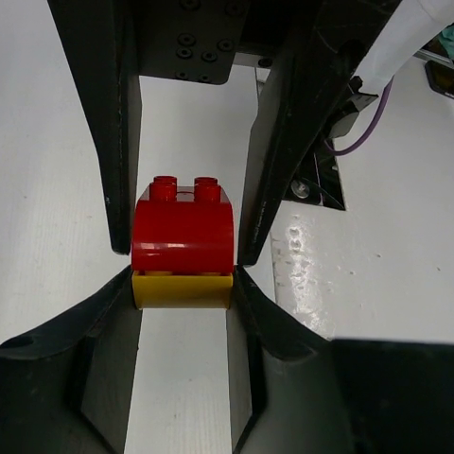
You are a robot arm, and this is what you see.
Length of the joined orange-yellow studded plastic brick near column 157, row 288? 0.031 m.
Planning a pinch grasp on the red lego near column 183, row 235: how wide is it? 0.032 m.
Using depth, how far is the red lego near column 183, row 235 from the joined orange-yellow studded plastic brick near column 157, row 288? 0.019 m.
